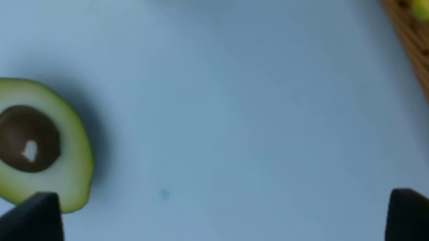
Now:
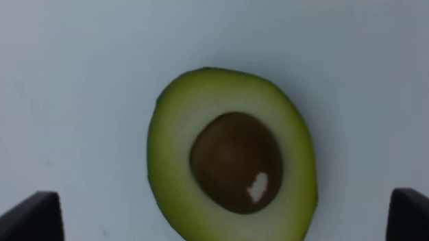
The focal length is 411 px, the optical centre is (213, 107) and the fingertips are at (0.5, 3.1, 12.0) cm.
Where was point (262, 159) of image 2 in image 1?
[36, 134]
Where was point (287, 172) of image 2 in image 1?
[65, 141]
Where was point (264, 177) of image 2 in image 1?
[34, 144]
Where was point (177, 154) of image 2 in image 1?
out of view
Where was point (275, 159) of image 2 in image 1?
[52, 133]
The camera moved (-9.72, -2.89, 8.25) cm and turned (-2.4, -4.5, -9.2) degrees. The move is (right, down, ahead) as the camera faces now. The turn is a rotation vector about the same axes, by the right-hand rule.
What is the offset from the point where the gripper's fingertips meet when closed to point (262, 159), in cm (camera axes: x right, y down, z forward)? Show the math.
Same point in image 1: (36, 134)
Lens distortion: small
Corrected for the turn = (36, 134) rotated by (2.4, 4.5, 9.2) degrees = (72, 91)
Parallax in x = 72 − 262 = -190 px
Pixels from centre = 72 − 213 = -141 px
Depth = (focal length × move right − pixels from centre × move ahead) ÷ parallax = (411 × (-9.72) − (-141) × 8.25) ÷ (-190) = (-3994.92 − (-1163.25)) ÷ (-190) = -2831.67 ÷ (-190) = 14.9 cm
Right of the camera = (x − centre x) × depth ÷ focal length = (262 − 213) × 14.9 ÷ 411 = 1.8 cm
Down from the camera = (y − centre y) × depth ÷ focal length = (159 − 107) × 14.9 ÷ 411 = 1.9 cm
Offset = (right, down, depth) − fingertips = (1.8, 1.9, 14.9) − (0.5, 3.1, 12.0) = (1.3, -1.2, 2.9) cm
Is that point where the fingertips would close? no
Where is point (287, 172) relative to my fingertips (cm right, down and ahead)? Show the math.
Same point in image 1: (65, 141)
Lens distortion: small
Corrected for the turn = (65, 141) rotated by (2.4, 4.5, 9.2) degrees = (99, 102)
Parallax in x = 99 − 287 = -188 px
Pixels from centre = 99 − 213 = -114 px
Depth = (focal length × move right − pixels from centre × move ahead) ÷ parallax = (411 × (-9.72) − (-114) × 8.25) ÷ (-188) = (-3994.92 − (-940.5)) ÷ (-188) = -3054.42 ÷ (-188) = 16.2 cm
Right of the camera = (x − centre x) × depth ÷ focal length = (287 − 213) × 16.2 ÷ 411 = 2.9 cm
Down from the camera = (y − centre y) × depth ÷ focal length = (172 − 107) × 16.2 ÷ 411 = 2.6 cm
Offset = (right, down, depth) − fingertips = (2.9, 2.6, 16.2) − (0.5, 3.1, 12.0) = (2.4, -0.5, 4.2) cm
Is that point where the fingertips would close? no
